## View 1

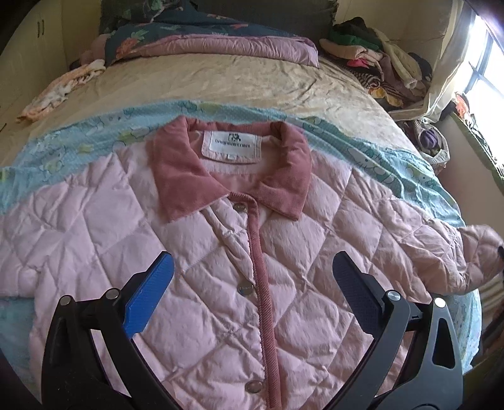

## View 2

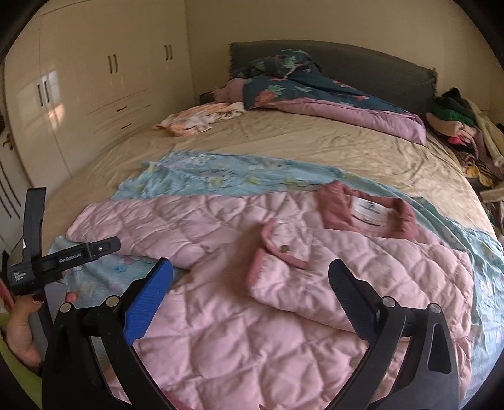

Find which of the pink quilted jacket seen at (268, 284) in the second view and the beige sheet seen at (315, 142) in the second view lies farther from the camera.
The farther one is the beige sheet.
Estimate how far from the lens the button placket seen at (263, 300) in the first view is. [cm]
The camera is 16.5cm from the button placket seen at (263, 300) in the first view.
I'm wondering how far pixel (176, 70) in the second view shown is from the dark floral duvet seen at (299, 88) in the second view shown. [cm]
They're about 184.0cm apart.
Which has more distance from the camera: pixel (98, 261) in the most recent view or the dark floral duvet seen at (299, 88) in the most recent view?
The dark floral duvet seen at (299, 88) in the most recent view is deeper.
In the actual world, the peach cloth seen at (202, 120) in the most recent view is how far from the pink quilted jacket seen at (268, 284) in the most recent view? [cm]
~94.3cm
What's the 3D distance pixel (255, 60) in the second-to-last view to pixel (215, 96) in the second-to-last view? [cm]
Looks like 48.3cm.
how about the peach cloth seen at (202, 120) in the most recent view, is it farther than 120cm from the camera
no
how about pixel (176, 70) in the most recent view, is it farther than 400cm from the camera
no
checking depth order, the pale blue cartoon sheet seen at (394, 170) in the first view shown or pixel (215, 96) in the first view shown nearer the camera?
Pretty sure it's the pale blue cartoon sheet seen at (394, 170) in the first view shown.
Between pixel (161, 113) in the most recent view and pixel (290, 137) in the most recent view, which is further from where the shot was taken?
Pixel (161, 113) in the most recent view, I'd say.
